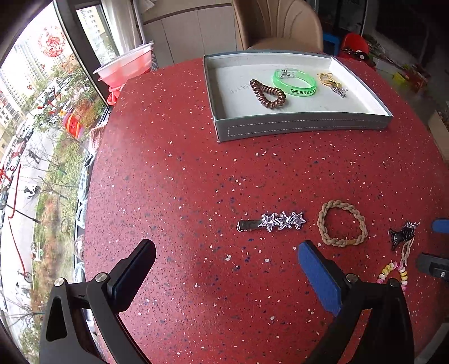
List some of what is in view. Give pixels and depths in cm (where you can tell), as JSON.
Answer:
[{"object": "red table", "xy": [173, 173], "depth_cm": 18.4}, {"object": "braided bracelet", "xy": [342, 223]}, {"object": "grey tray", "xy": [303, 126], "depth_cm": 18.3}]

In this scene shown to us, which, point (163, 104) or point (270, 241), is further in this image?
point (163, 104)

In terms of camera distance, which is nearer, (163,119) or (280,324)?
(280,324)

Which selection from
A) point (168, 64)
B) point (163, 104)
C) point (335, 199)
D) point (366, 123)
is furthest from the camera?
point (168, 64)

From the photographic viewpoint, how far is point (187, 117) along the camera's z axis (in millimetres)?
223

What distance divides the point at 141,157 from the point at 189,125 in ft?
0.248

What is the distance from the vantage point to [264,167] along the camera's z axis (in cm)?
17.8

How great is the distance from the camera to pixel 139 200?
174 mm

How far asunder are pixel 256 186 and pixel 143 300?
162 millimetres

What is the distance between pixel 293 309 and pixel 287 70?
1.114ft

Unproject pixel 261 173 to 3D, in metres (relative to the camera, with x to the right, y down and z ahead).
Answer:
(0.036, -0.018, 0.175)

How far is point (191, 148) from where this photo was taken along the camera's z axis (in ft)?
0.648

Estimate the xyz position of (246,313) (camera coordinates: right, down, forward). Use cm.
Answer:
(1.8, 10.4, 12.1)

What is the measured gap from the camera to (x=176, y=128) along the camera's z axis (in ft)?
0.704

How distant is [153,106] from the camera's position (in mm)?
246

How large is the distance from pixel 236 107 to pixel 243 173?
10.5 cm

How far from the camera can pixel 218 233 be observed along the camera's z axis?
15.3cm

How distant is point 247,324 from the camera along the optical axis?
0.381 feet
